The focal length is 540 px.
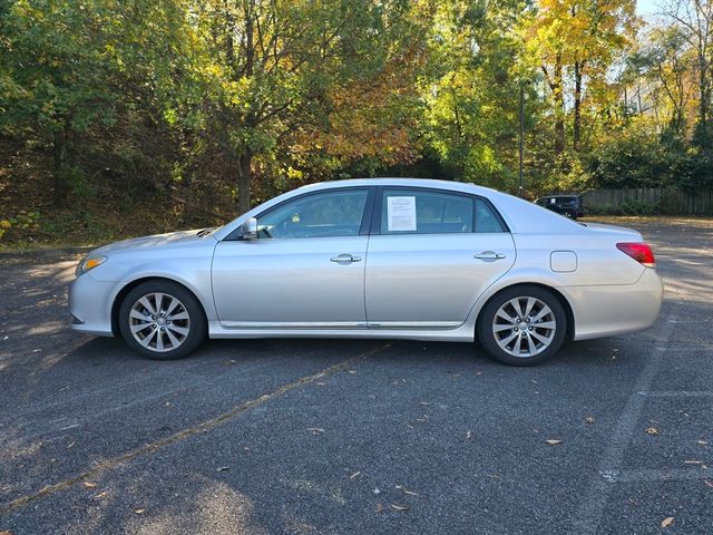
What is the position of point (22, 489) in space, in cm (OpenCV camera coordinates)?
(-172, 114, 280)

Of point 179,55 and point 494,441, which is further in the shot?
point 179,55

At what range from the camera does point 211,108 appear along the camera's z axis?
1149cm

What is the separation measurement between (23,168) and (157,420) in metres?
16.8

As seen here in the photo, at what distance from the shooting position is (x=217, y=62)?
35.8 ft

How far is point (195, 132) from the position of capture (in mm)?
13352

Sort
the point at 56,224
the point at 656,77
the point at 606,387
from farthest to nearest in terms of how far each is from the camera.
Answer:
1. the point at 656,77
2. the point at 56,224
3. the point at 606,387

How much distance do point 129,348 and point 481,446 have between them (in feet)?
11.4

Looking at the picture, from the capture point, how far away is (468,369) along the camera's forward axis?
15.1 feet

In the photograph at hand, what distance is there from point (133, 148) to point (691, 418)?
16.0 meters

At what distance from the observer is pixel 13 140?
17.2m

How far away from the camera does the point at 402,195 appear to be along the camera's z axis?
4.78 meters

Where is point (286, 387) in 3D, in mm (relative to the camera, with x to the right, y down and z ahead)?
(-537, 924, 4203)

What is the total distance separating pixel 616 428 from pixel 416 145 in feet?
49.1

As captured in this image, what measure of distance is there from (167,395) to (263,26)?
404 inches

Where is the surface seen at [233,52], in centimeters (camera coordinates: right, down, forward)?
(-275, -480, 1218)

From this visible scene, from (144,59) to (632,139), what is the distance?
28950 millimetres

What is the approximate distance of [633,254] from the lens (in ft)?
15.0

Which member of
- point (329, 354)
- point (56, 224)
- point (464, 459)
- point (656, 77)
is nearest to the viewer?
point (464, 459)

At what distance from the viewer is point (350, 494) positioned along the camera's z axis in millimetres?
2777

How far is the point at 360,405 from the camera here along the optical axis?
3.87m

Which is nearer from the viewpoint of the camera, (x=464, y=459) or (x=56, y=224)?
(x=464, y=459)

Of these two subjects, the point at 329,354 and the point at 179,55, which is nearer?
the point at 329,354
